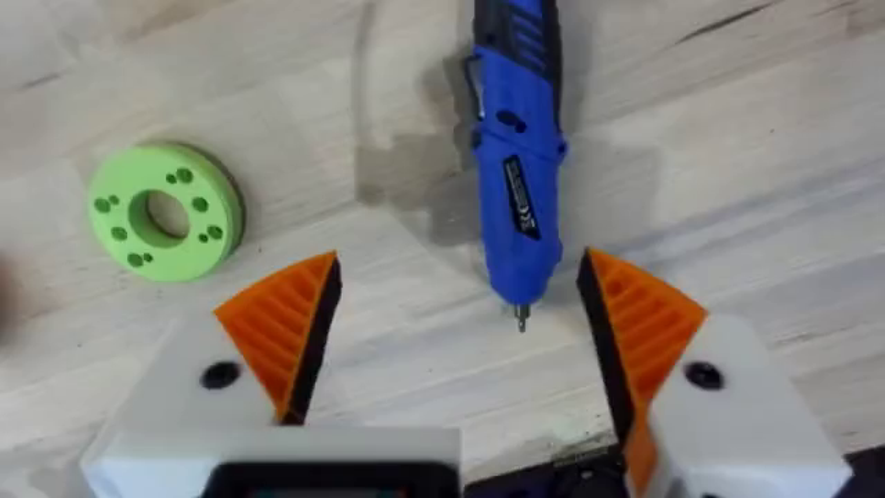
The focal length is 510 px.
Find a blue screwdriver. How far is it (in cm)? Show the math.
Pixel: (515, 154)
Endpoints: (478, 166), (560, 162)
Span in pixels = sqrt((560 - 478)**2 + (166 - 162)**2) = 82 px
Physical span ~ 4.7 cm
Distance = focal length * physical span / span in pixels = 510 * 4.7 / 82 = 29.2 cm
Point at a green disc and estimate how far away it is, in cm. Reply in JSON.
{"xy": [168, 212], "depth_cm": 33.2}
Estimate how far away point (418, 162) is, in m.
0.322
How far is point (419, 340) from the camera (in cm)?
36.8
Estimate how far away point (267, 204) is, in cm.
33.2
